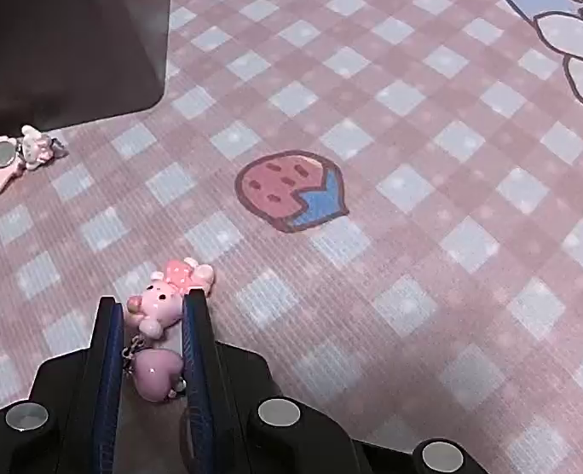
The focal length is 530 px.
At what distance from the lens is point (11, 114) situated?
0.165 m

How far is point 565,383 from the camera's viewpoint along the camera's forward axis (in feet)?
0.365

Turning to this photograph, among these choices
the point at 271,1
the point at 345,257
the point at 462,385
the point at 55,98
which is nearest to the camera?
the point at 462,385

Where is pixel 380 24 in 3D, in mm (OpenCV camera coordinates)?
(36, -77, 183)

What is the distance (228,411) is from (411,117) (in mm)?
109

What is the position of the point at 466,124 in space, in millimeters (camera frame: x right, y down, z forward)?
(55, -33, 154)

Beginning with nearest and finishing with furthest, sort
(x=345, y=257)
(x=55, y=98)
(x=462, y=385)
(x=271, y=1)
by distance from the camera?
1. (x=462, y=385)
2. (x=345, y=257)
3. (x=55, y=98)
4. (x=271, y=1)

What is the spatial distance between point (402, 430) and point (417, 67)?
0.115 m

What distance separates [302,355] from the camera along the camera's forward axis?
12.4 centimetres

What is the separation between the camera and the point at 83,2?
134 millimetres

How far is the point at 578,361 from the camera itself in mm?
113

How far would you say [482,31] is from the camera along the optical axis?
6.90 inches

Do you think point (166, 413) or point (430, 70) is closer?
point (166, 413)

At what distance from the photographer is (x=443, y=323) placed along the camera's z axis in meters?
0.124

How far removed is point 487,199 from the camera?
0.140 meters

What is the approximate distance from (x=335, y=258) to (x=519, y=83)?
0.089 metres

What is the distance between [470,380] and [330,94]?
99 mm

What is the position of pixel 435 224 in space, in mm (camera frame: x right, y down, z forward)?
(39, -3, 138)

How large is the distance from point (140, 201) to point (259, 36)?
0.267ft

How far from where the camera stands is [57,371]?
0.292 ft

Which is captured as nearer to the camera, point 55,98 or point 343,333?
point 343,333

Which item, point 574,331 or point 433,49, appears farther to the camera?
point 433,49

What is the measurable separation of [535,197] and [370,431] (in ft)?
0.254
